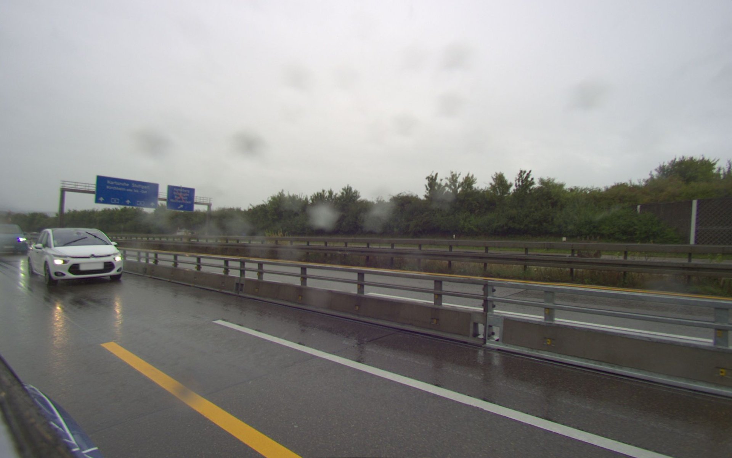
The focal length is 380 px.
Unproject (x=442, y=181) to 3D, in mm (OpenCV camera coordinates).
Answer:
(9912, -5404, 45869)

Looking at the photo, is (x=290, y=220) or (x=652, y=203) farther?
(x=290, y=220)

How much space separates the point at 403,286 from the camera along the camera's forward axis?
10208mm

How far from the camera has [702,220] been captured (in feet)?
86.6

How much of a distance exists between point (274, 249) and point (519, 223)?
84.2 feet

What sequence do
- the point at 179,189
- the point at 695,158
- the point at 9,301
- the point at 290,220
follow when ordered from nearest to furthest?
the point at 9,301, the point at 695,158, the point at 290,220, the point at 179,189

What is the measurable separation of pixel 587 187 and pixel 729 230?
11.0 meters

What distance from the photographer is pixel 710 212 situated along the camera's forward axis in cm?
2612

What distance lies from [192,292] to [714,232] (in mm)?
32704

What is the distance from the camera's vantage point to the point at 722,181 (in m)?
29.5

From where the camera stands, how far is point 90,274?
38.2 feet

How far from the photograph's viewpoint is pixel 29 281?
37.9 ft

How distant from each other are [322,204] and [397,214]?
14.5 metres

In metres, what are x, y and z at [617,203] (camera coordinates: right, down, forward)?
(22.55, -2.06, 33.41)

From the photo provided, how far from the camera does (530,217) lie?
36.5 meters

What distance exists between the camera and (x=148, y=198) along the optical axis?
64650 mm

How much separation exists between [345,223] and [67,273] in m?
40.5

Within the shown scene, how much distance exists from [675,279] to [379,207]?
40480mm

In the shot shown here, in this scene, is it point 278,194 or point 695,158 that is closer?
point 695,158

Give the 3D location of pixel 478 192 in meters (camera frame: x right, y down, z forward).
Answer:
(13.03, -3.75, 41.88)

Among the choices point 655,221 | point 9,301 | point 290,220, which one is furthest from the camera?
point 290,220

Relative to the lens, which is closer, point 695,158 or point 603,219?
point 603,219

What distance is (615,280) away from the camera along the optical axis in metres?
10.5
